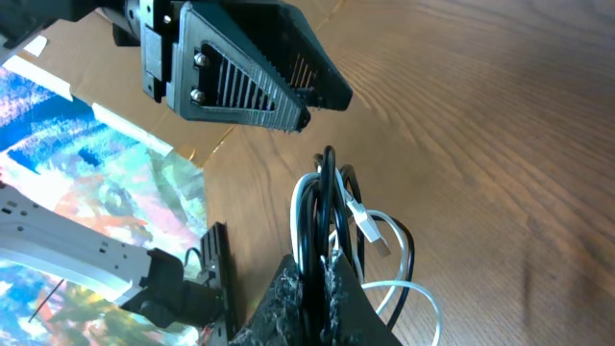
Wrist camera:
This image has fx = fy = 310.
Looking at this photo, would you say the surface at (362,94) is nearer to the camera than the surface at (594,226)? Return a boolean.
Answer: False
Give me the range from the camera to the surface at (518,244). Reply in plain English.
Answer: Roughly 28 centimetres.
Is the surface at (107,316) nearer to the camera than the surface at (307,120), or the other way round? Reply in plain English.
Answer: The surface at (307,120), it seems.
Using depth, how far is the surface at (107,316) from the surface at (362,94)? Reply in plain English.
Answer: It's about 132 centimetres.
Looking at this photo, what's the depth of the surface at (105,327)? Reply in plain English.
Answer: That's 124 centimetres.
How far is the surface at (491,227) from where the picture was taken? Reply in plain English.
Answer: About 31 centimetres.
how far between the surface at (594,226) and the surface at (105,327)
Reply in plain English.
Answer: It comes to 154 centimetres.
